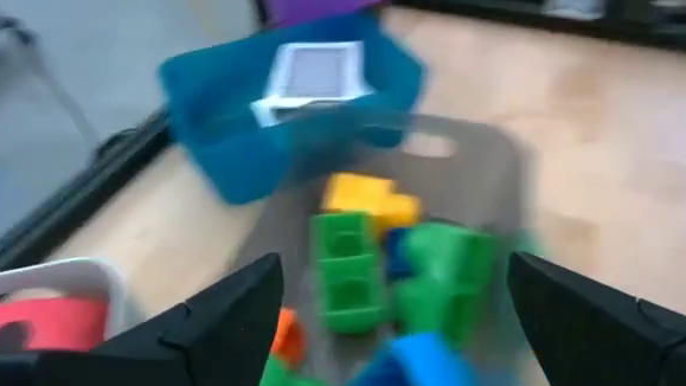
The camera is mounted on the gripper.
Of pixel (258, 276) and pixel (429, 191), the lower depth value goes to pixel (258, 276).
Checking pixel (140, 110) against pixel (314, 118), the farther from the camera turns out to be pixel (140, 110).
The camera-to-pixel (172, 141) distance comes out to 35.1 cm.
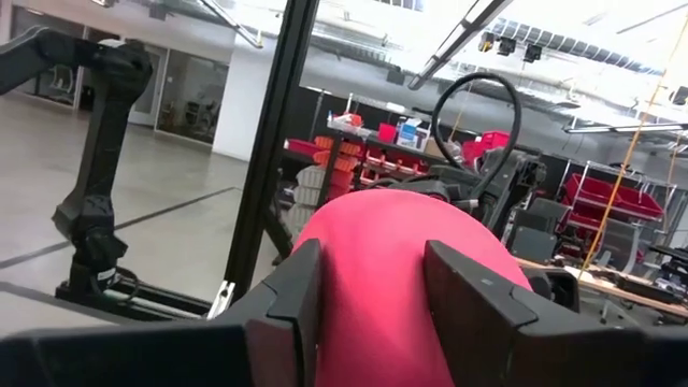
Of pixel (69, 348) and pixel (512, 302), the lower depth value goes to pixel (69, 348).
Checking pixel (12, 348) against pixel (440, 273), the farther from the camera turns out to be pixel (440, 273).
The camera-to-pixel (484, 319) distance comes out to 6.9 cm.
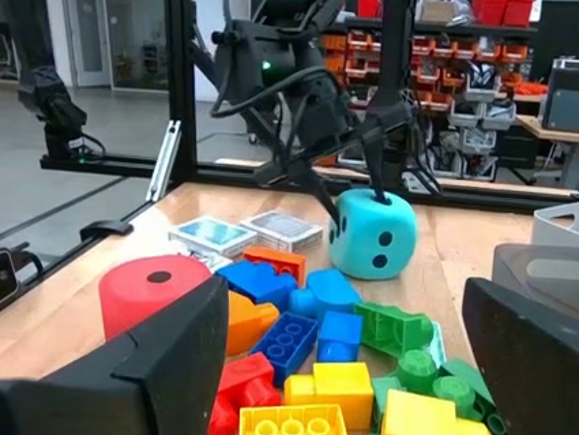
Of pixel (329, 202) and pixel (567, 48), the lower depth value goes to pixel (329, 202).
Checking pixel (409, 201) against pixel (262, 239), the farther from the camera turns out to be pixel (409, 201).
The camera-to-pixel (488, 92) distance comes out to 207.7 cm.
